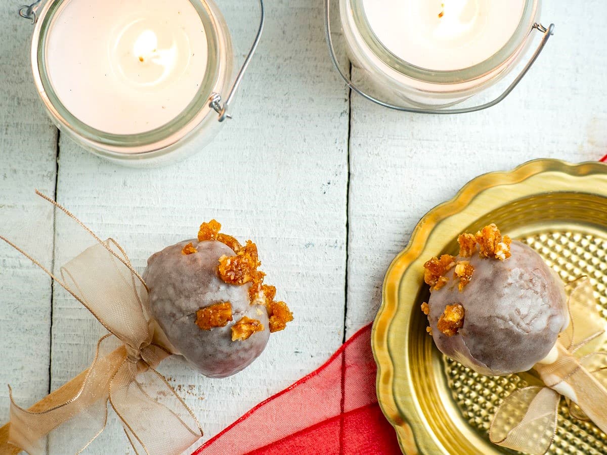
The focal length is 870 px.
**Question:** Tell me if the glazed cake pop at <213, 301> is nearer to the camera than 20 centimeters.
(A) Yes
(B) No
**Answer:** B

**Question:** Calculate the distance from the glazed cake pop at <213, 301> to pixel <446, 40>.
(A) 12.8 centimeters
(B) 5.3 centimeters
(C) 8.2 centimeters
**Answer:** A

**Question:** How far from the camera would you say the candied pecan piece at <240, 265> is?
(A) 29.0 centimeters
(B) 13.7 centimeters
**Answer:** A

**Question:** how about pixel <446, 40>, is it farther than 20 centimeters from the camera
(A) No
(B) Yes
**Answer:** B

**Question:** Where along the depth axis is pixel <606, 74>, counting from the camera?
(A) 34.6 centimeters
(B) 7.8 centimeters
(C) 16.4 centimeters
(D) 3.7 centimeters
**Answer:** A

